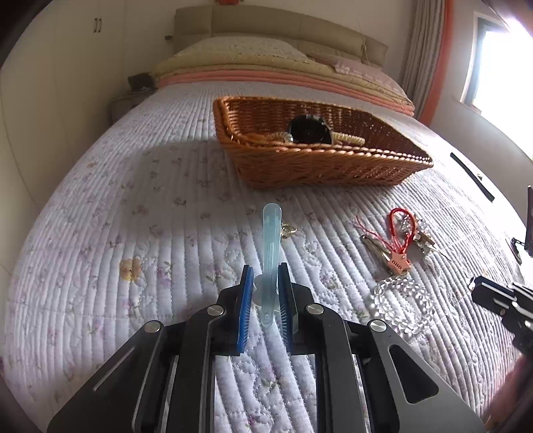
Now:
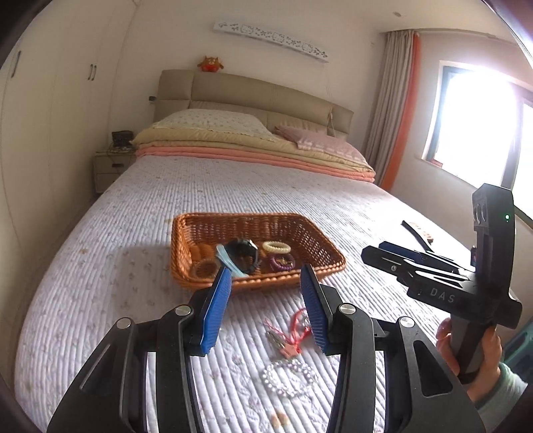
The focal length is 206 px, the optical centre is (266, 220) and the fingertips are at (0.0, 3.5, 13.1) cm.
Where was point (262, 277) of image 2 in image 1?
[354, 149]
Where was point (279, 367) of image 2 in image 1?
[388, 290]
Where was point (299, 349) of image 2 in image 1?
[408, 260]
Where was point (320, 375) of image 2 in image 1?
[432, 300]
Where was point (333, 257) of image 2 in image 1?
[416, 153]
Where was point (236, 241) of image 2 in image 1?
[304, 117]
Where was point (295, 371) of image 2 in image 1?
[406, 295]
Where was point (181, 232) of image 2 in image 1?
[226, 111]
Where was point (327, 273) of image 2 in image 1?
[415, 168]
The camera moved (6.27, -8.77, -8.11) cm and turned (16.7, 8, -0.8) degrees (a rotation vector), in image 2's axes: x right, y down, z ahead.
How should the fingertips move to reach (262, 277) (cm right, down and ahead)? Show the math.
Same point in image 1: (354, 149)
Lens distortion: too large to triangulate
Estimated depth ~ 26.9 cm
Right of the camera ~ -0.6 cm
Down from the camera ~ 7.6 cm
Offset = (right, down, depth) - fingertips = (-0.6, 7.6, 26.9) - (0.0, 3.5, 13.1) = (-0.6, 4.1, 13.8) cm
Between the fingers? no
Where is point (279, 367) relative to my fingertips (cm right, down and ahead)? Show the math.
Same point in image 1: (388, 290)
Lens distortion: too large to triangulate
Estimated depth ~ 20.9 cm
Right of the camera ~ 1.6 cm
Down from the camera ~ 18.4 cm
Offset = (right, down, depth) - fingertips = (1.6, 18.4, 20.9) - (0.0, 3.5, 13.1) = (1.6, 14.9, 7.8) cm
Between the fingers? no
